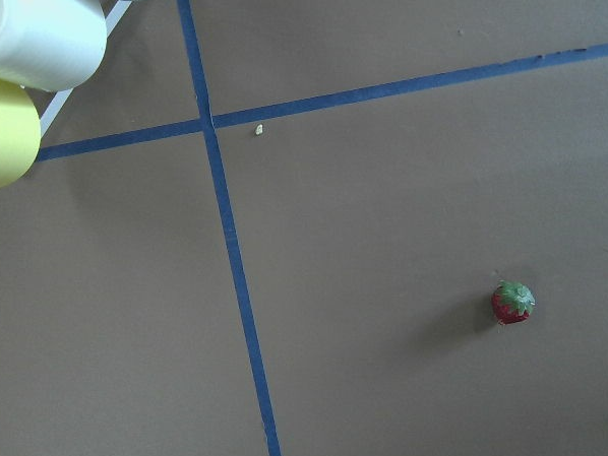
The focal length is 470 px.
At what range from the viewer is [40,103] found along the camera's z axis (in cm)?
36.1

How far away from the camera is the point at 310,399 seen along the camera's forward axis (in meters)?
0.394

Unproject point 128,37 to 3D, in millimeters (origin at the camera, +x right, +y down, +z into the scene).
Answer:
(-134, -147, 365)

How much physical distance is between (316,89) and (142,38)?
0.139 meters

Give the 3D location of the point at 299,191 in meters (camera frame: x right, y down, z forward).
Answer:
(-0.004, -0.029, 0.377)

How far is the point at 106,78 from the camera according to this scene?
1.208 ft

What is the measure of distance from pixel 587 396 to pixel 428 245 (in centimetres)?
18.9

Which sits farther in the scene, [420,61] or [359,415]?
[359,415]

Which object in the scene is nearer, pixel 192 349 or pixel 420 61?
pixel 420 61

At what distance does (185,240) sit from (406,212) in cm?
17.8

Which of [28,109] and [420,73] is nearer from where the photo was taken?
[28,109]

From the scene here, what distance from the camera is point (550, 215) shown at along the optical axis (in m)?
0.378

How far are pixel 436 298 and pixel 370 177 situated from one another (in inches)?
4.44

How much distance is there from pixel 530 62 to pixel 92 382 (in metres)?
0.436

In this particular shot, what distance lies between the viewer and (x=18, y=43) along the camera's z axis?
22.3 cm

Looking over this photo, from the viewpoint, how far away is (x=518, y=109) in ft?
1.211

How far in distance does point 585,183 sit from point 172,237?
33.3cm

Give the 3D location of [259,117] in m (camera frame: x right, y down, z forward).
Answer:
(-0.035, -0.087, 0.371)

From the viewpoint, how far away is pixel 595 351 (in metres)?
0.389

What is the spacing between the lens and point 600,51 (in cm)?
36.4

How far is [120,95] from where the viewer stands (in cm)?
36.9
